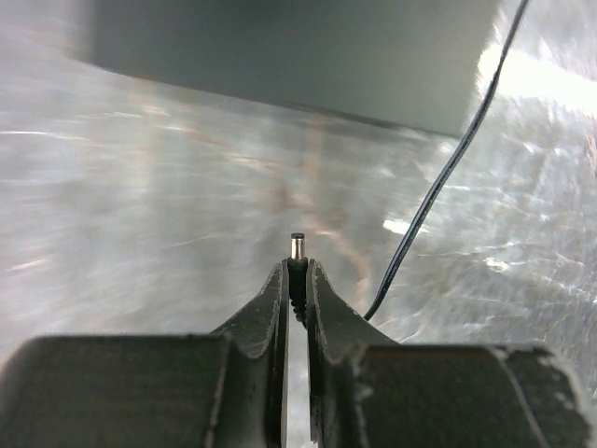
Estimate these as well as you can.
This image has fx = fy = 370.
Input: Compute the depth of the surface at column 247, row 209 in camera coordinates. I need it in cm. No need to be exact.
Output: 18 cm
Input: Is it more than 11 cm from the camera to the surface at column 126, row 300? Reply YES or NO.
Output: YES
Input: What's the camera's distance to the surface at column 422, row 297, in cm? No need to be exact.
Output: 18 cm
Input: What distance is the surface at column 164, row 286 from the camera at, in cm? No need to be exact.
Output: 20 cm
